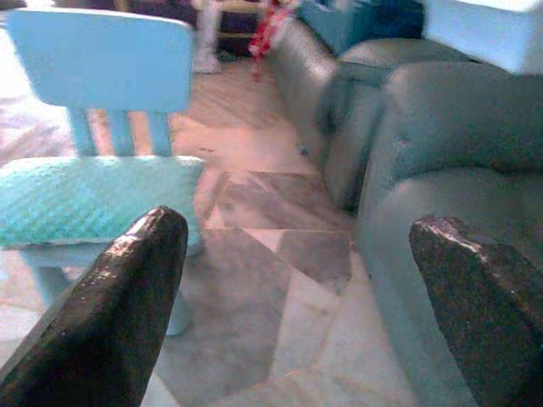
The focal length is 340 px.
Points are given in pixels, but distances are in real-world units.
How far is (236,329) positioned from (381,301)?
378 mm

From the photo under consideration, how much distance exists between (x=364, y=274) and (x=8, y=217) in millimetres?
899

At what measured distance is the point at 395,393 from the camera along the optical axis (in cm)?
81.8

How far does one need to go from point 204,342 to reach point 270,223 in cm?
45.0

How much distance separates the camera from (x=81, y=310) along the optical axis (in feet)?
0.190

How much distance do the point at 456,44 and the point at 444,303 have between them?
0.978m

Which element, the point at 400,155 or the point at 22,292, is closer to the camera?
the point at 400,155

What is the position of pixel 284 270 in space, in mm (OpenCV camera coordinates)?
(32, 206, 1048)

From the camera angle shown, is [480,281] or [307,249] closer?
[480,281]

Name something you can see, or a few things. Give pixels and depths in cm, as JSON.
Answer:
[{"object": "pillow", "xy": [85, 199], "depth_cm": 69.2}]

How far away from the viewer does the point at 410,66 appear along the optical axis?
0.758 m

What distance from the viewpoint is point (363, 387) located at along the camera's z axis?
825 mm

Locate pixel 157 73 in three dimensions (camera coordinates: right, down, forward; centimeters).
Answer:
(-24.6, -27.3, 72.4)

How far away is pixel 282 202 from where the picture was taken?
4.169ft

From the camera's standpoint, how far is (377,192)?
2.772ft

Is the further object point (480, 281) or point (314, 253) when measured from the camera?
point (314, 253)

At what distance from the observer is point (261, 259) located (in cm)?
107.3

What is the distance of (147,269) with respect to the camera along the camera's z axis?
73 mm
